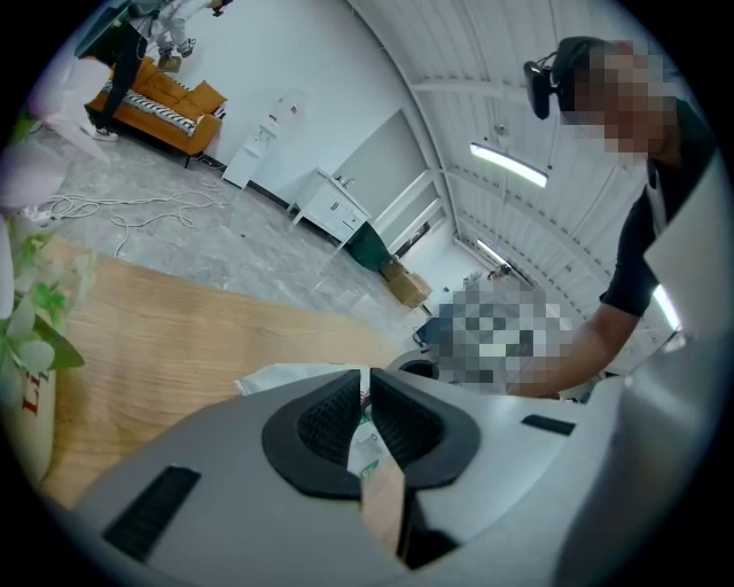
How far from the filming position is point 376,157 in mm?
2542

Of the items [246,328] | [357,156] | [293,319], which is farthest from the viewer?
[357,156]

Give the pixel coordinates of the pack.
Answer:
(288, 377)

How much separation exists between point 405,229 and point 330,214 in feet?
8.435

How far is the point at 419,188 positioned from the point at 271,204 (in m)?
3.009

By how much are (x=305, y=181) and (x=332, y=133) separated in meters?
0.785

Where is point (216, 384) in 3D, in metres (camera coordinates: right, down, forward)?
(-0.131, 0.085, 0.113)

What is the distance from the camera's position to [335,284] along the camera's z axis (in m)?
1.735

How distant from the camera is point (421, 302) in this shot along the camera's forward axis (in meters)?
3.969

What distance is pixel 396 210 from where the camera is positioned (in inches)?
139.97

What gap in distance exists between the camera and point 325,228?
8.089ft

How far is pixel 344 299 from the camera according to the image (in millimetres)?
1637

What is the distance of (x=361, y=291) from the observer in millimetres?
2174

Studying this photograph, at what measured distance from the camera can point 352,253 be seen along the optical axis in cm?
328.8

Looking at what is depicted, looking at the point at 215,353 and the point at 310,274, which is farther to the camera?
the point at 310,274

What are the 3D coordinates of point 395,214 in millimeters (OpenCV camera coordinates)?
(666, -1627, 3612)

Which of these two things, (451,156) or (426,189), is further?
(426,189)

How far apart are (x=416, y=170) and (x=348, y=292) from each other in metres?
3.144
